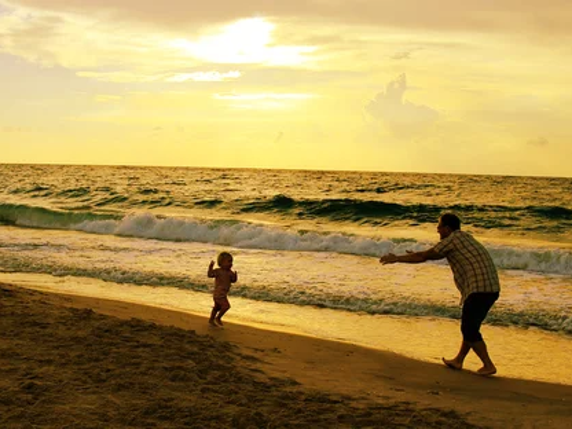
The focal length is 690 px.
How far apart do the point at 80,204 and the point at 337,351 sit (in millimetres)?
26902

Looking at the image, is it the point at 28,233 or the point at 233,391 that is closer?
the point at 233,391

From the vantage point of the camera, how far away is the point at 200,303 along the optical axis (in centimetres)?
1068

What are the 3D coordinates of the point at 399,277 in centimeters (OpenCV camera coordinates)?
(218, 120, 1328)

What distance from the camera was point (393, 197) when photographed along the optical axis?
125 ft

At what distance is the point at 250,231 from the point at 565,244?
952cm

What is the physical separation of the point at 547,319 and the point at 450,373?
350 centimetres

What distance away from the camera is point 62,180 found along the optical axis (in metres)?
54.9

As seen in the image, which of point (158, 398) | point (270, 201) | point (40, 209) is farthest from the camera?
point (270, 201)

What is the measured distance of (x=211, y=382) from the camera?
5.74m

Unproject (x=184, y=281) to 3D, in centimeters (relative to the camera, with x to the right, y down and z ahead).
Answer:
(-186, 123, 1257)

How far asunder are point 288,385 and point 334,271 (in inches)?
327

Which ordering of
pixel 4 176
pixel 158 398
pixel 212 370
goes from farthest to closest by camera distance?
1. pixel 4 176
2. pixel 212 370
3. pixel 158 398

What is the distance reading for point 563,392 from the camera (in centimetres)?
652

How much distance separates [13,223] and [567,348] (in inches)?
914

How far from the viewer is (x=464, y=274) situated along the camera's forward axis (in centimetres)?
709

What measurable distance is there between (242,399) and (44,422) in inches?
59.9

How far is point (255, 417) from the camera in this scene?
4.91 metres

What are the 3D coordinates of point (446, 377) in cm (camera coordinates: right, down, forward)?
(159, 162, 689)

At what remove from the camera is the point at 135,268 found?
13.9 m

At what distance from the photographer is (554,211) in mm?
29490

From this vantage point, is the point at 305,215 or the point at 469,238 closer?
the point at 469,238

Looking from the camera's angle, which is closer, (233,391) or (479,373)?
(233,391)
